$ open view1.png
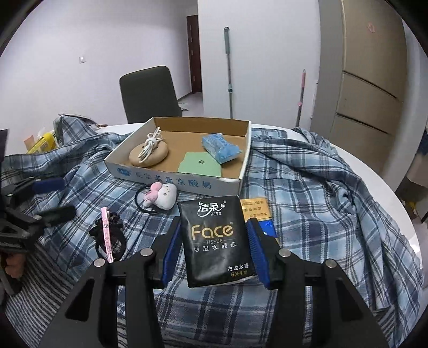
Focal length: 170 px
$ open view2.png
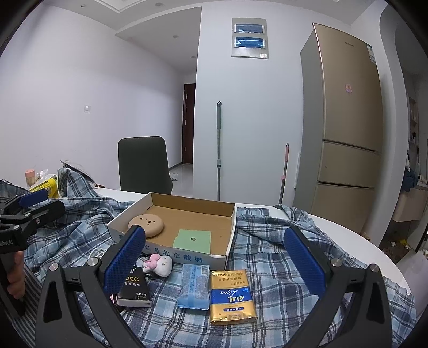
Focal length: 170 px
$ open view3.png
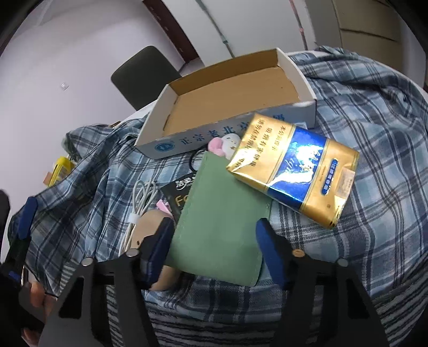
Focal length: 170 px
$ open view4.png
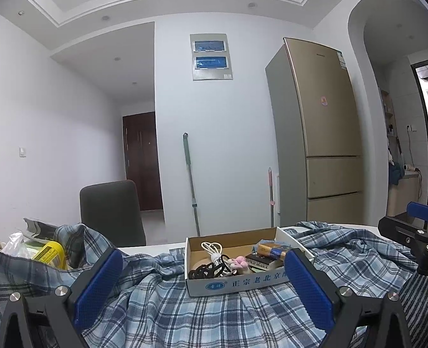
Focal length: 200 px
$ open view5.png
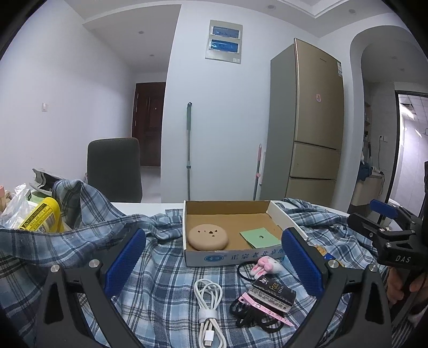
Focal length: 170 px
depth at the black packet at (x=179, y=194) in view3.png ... 142 millimeters
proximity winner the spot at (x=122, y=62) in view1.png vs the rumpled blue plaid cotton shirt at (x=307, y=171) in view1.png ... the rumpled blue plaid cotton shirt at (x=307, y=171) in view1.png
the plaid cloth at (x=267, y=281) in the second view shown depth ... 207 millimeters
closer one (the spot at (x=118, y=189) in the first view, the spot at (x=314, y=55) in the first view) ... the spot at (x=118, y=189) in the first view
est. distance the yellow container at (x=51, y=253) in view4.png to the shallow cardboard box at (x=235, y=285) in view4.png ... 320 millimeters
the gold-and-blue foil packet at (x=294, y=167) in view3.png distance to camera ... 98 millimeters
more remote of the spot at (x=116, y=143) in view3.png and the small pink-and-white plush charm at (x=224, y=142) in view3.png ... the spot at (x=116, y=143) in view3.png
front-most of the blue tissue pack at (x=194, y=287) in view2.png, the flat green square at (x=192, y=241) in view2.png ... the blue tissue pack
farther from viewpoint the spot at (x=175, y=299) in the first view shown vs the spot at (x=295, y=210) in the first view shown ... the spot at (x=295, y=210) in the first view shown
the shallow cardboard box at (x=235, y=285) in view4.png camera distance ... 290 millimeters
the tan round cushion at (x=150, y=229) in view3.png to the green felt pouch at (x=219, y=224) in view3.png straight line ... 74 millimeters
